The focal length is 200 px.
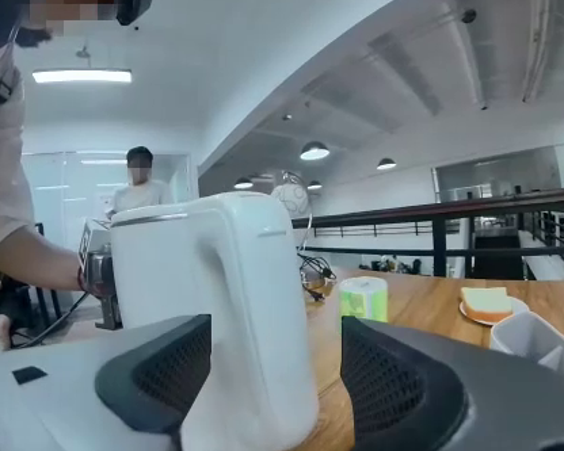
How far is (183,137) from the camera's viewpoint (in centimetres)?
324.8

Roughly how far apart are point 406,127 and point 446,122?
121.5cm

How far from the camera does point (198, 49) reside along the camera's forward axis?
233.9cm

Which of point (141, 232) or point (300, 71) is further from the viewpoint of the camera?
point (300, 71)

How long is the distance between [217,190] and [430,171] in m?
6.311

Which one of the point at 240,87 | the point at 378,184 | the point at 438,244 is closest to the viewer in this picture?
the point at 438,244

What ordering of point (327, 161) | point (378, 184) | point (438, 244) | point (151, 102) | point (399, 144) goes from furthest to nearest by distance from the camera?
point (327, 161) → point (378, 184) → point (399, 144) → point (151, 102) → point (438, 244)

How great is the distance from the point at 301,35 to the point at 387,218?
1565 millimetres

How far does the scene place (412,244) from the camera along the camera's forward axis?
6089 millimetres

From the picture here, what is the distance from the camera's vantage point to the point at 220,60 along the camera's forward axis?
8.027ft

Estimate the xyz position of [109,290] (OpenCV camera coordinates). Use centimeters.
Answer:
(-22.6, 8.8, 21.3)

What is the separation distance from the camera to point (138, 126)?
9.162 ft

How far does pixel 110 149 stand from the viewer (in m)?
2.557

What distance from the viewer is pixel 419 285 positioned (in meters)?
0.583

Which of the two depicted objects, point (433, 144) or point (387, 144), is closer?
point (433, 144)

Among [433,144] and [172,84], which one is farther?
[433,144]

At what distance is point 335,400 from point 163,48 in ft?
12.633

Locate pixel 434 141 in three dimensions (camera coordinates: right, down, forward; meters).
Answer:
(4.397, -2.361, 4.924)

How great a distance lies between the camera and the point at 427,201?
5.462 m

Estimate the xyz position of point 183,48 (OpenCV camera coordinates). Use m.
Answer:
(-1.417, -2.627, 2.243)

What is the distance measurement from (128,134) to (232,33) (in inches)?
89.81

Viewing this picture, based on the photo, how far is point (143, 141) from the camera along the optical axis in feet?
9.398

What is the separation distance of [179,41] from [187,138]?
1.622 m
